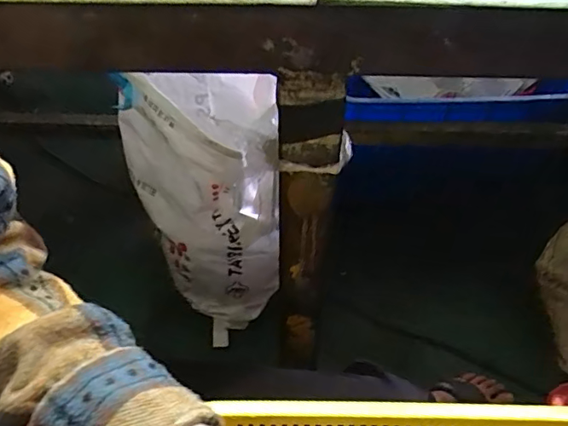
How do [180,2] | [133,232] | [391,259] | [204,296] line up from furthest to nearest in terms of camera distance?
1. [133,232]
2. [391,259]
3. [204,296]
4. [180,2]

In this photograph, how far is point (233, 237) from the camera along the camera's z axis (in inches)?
36.64

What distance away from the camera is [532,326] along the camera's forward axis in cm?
115.5

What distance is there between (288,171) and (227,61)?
10.9 centimetres

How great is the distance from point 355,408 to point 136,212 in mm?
1232

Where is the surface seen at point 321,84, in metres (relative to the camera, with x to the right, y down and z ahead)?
(0.027, -0.093, 0.367)

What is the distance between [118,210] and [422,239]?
0.87 meters

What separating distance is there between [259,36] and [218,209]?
0.55 metres

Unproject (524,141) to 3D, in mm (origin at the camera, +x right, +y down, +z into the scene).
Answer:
(530, -159, 1114)

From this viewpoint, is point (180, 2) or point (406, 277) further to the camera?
point (406, 277)

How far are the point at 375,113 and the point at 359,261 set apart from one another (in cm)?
36.4

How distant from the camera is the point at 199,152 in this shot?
0.73 metres

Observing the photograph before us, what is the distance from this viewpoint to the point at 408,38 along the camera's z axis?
0.33m

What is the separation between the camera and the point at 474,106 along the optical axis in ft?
3.79

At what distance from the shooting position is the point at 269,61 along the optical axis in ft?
1.16

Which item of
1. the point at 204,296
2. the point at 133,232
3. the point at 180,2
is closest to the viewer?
the point at 180,2

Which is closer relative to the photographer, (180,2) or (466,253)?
(180,2)

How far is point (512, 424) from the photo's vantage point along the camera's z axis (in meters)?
0.36

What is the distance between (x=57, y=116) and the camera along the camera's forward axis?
1125 millimetres

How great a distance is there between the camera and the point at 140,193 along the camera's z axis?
1.07 m

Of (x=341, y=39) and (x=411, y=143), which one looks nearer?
(x=341, y=39)

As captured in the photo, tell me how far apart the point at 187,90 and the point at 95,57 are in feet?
2.46

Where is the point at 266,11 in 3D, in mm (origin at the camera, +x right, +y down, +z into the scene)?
(-11, -132, 330)
